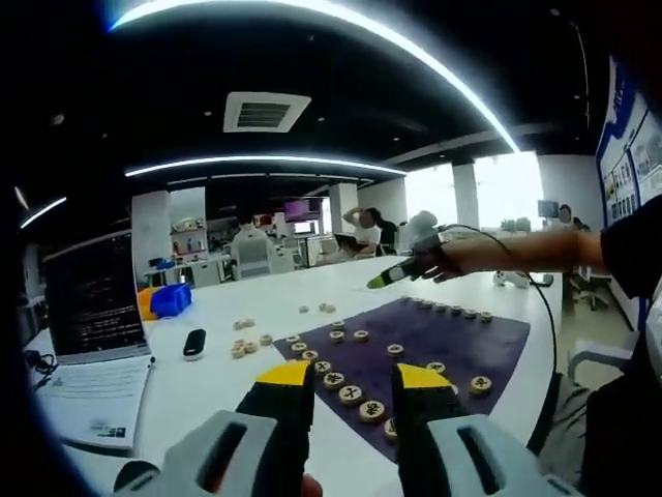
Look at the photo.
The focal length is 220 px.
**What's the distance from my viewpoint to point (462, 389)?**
around 0.22 m

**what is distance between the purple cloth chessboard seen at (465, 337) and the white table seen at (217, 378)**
around 0.43 m

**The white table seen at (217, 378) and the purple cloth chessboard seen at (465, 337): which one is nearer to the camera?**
the white table

